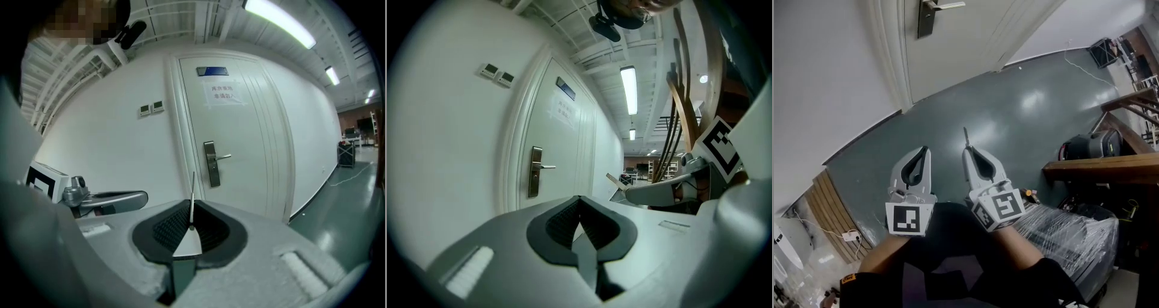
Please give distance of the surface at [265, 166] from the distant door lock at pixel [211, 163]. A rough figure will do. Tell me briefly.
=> My estimate is 48 centimeters.
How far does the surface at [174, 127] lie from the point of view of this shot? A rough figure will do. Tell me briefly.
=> I'd estimate 62 centimeters.
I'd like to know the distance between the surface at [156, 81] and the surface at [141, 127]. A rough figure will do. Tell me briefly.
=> About 42 centimeters.
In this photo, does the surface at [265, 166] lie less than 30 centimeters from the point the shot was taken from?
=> no
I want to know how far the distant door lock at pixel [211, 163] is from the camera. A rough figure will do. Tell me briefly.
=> It's roughly 63 centimeters from the lens.
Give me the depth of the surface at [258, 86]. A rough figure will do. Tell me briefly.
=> I'd say 64 centimeters.
